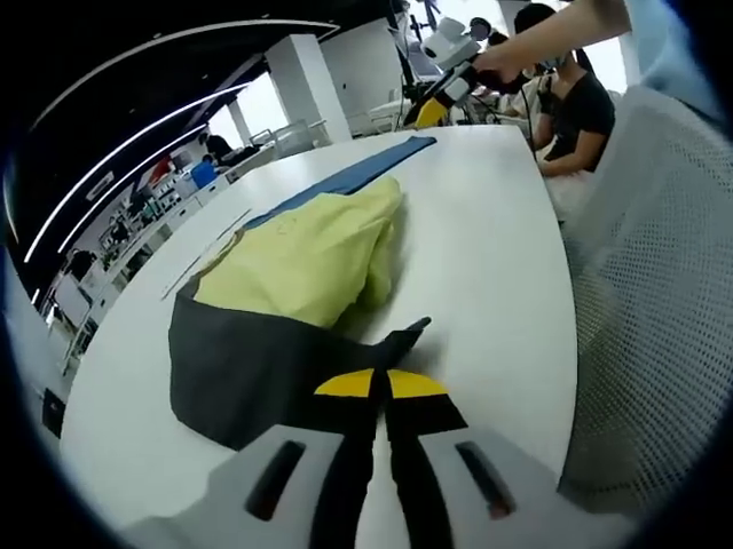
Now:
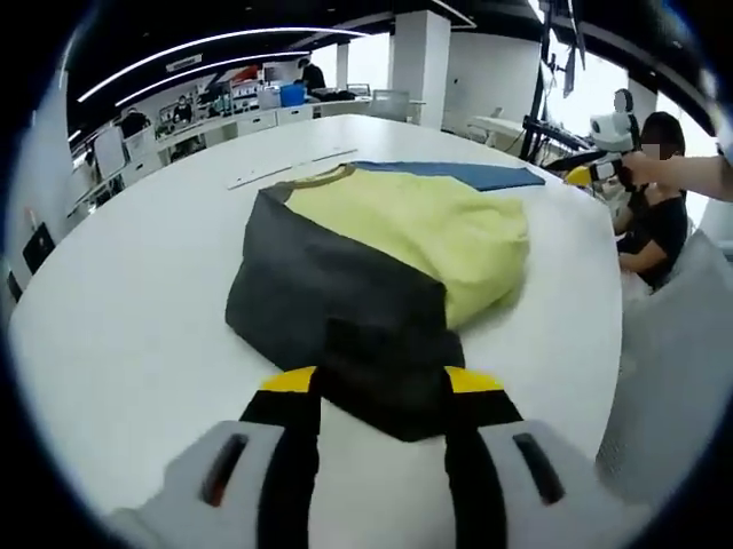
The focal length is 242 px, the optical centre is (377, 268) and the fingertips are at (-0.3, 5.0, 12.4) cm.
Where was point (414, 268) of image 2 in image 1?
[264, 315]
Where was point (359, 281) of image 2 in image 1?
[231, 346]
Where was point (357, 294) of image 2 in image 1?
[229, 358]
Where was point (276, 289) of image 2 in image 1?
[194, 377]
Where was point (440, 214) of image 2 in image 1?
[302, 242]
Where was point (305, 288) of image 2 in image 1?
[207, 368]
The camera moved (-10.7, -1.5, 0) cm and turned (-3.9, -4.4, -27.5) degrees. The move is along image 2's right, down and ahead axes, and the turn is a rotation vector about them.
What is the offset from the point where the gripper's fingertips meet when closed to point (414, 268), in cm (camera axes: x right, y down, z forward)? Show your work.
Same point in image 1: (264, 315)
Lens distortion: too large to triangulate
Depth ≈ 18.0 cm
Right of the camera = (x - centre x) * depth / focal length = (414 - 377) * 18.0 / 242 = 2.8 cm
Down from the camera = (y - centre y) * depth / focal length = (268 - 268) * 18.0 / 242 = 0.0 cm
Offset = (right, down, depth) - fingertips = (2.8, 0.0, 18.0) - (-0.3, 5.0, 12.4) = (3.1, -5.0, 5.6) cm
Is that point where the fingertips would close? no
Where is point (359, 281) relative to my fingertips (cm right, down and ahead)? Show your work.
Same point in image 1: (231, 346)
Lens distortion: too large to triangulate
Depth ≈ 17.5 cm
Right of the camera = (x - centre x) * depth / focal length = (359 - 377) * 17.5 / 242 = -1.3 cm
Down from the camera = (y - centre y) * depth / focal length = (281 - 268) * 17.5 / 242 = 0.9 cm
Offset = (right, down, depth) - fingertips = (-1.3, 0.9, 17.5) - (-0.3, 5.0, 12.4) = (-1.0, -4.1, 5.1) cm
Is that point where the fingertips would close? no
